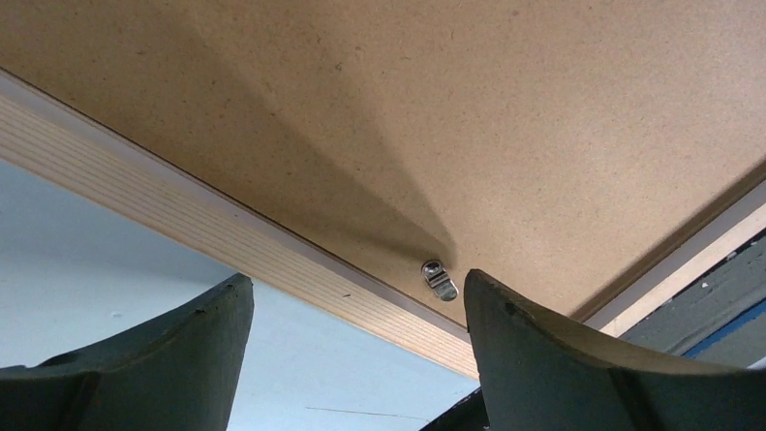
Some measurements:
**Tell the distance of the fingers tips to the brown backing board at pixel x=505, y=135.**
It measures 7.0 centimeters.

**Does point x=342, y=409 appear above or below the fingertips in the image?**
In the image, point x=342, y=409 is below the fingertips.

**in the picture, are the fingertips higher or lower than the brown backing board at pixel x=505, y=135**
In the picture, the fingertips appear lower than the brown backing board at pixel x=505, y=135.

